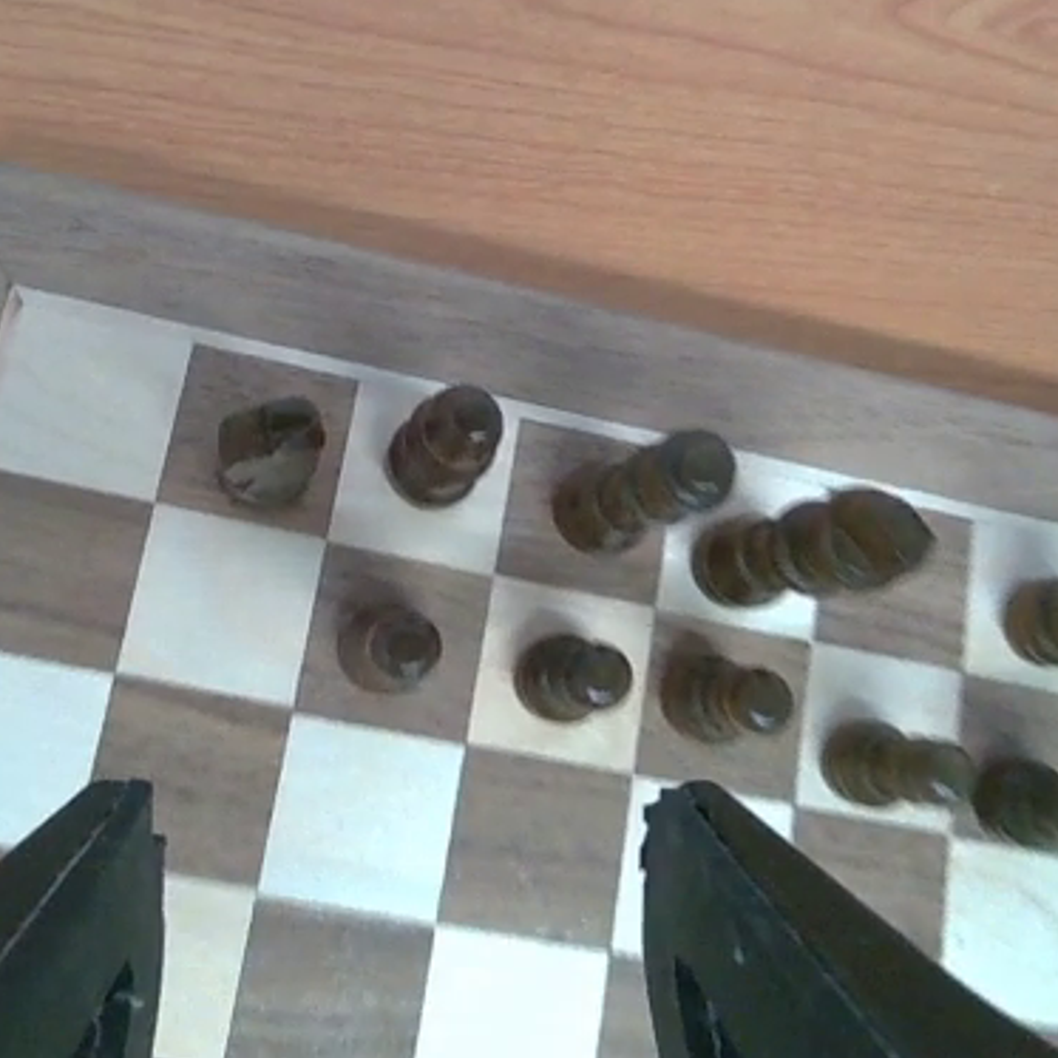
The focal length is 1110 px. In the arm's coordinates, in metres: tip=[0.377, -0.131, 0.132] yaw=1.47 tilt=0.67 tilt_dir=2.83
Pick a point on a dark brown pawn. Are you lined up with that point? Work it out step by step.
Dark brown pawn: at (270, 446)
Going straight down, the gripper lands at: (315, 778)
Error right in the picture ≈ -0.010 m
Error up in the picture ≈ 0.049 m
Picture right, in the arm's axes = (cos(yaw), sin(yaw)) = (cos(1.47), sin(1.47)) = (0.101, 0.995)
Picture up, in the arm's axes = (-sin(yaw), cos(yaw)) = (-0.995, 0.101)
Move = error right × picture right + error up × picture up = -0.010 × (0.101, 0.995) + 0.049 × (-0.995, 0.101) = (-0.050, -0.005) m
Target = tip + move = (0.377, -0.131) + (-0.050, -0.005) = (0.327, -0.136) m
Length of the move = √((-0.050)² + (-0.005)²) = 0.050 m
Lined up (within 0.02 m)? 0.050 ≥ 0.02, so no
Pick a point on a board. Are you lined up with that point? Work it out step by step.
Board: at (49, 614)
Going straight down, the gripper lands at: (315, 778)
Error right in the picture ≈ -0.045 m
Error up in the picture ≈ 0.028 m
Picture right, in the arm's axes = (cos(yaw), sin(yaw)) = (cos(1.47), sin(1.47)) = (0.101, 0.995)
Picture up, in the arm's axes = (-sin(yaw), cos(yaw)) = (-0.995, 0.101)
Move = error right × picture right + error up × picture up = -0.045 × (0.101, 0.995) + 0.028 × (-0.995, 0.101) = (-0.032, -0.042) m
Target = tip + move = (0.377, -0.131) + (-0.032, -0.042) = (0.345, -0.173) m
Length of the move = √((-0.032)² + (-0.042)²) = 0.053 m
Lined up (within 0.02 m)? 0.053 ≥ 0.02, so no
